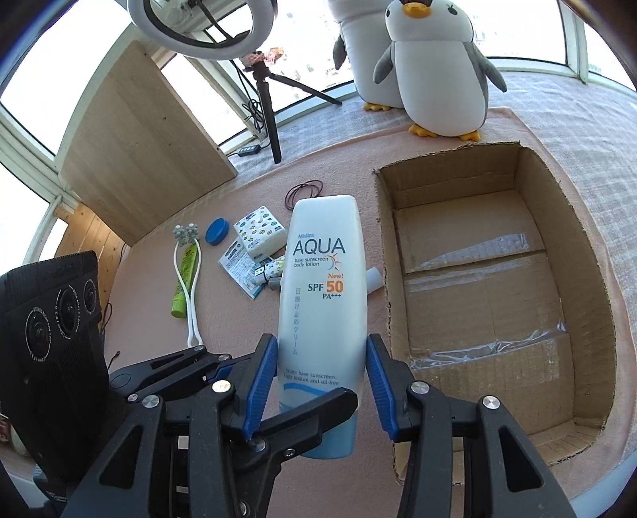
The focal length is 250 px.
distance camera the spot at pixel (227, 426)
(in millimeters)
63
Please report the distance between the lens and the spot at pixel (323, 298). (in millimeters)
122
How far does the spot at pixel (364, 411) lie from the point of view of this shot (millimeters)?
189
